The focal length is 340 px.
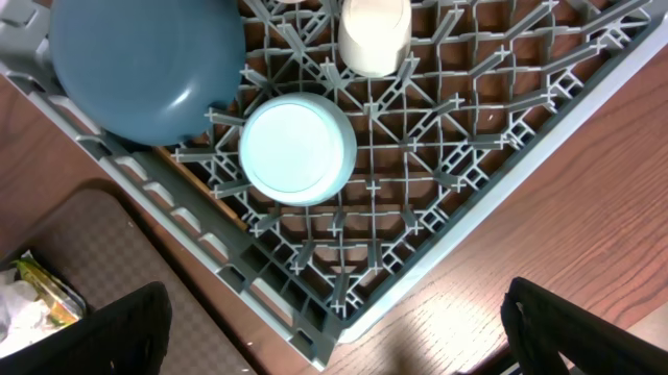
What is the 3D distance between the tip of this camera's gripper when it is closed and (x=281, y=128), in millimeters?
236

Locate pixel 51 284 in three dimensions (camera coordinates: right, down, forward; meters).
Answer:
(-0.367, 0.130, 0.441)

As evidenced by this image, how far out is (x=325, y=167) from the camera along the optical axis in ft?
1.01

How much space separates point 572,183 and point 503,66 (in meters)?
0.15

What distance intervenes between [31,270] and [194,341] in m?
0.23

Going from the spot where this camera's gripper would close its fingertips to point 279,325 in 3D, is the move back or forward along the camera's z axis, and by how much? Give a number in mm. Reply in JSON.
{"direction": "forward", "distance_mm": 230}

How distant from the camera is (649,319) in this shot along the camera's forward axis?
385mm

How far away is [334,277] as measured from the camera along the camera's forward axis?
0.40 meters

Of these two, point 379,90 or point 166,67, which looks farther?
point 379,90

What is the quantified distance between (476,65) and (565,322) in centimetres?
35.0

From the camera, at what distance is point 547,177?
38.1 centimetres

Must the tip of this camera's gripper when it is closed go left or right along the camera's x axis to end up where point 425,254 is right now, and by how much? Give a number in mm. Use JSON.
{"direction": "right", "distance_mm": 106}

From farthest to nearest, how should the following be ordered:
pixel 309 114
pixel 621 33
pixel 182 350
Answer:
pixel 182 350 → pixel 621 33 → pixel 309 114

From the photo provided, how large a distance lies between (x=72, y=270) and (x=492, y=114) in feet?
1.86

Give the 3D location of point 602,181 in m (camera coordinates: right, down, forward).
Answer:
(0.304, -0.005, 0.375)

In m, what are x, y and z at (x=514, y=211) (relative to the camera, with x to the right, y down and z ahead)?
(0.211, 0.030, 0.389)

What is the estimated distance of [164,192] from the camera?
358 mm

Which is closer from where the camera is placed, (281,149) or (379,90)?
(281,149)

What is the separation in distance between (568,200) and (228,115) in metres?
0.39

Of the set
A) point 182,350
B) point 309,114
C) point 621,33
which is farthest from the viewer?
point 182,350

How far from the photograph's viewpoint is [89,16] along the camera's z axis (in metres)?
0.31

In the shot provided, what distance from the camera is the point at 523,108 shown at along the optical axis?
357 millimetres

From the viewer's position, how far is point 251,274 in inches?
14.01

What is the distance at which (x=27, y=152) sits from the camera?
17.57 inches

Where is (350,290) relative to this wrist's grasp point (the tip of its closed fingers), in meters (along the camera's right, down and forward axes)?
(0.023, 0.089, 0.306)

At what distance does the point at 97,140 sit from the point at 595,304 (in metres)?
0.58

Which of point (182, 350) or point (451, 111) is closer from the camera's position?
point (451, 111)
